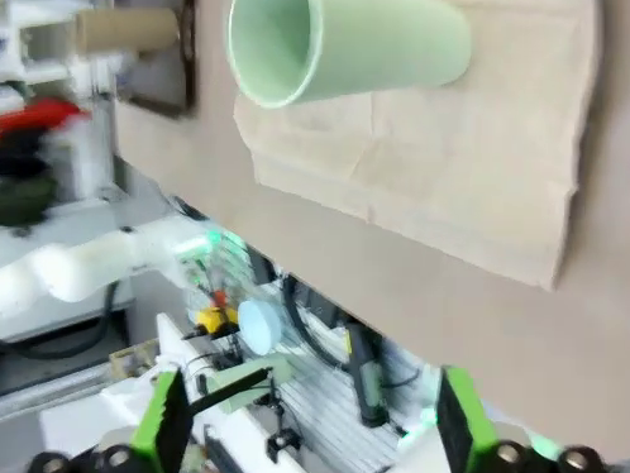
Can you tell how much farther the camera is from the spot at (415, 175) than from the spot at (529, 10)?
10.5cm
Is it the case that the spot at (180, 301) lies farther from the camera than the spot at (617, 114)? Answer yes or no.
Yes
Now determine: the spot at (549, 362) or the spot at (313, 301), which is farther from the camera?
The spot at (313, 301)
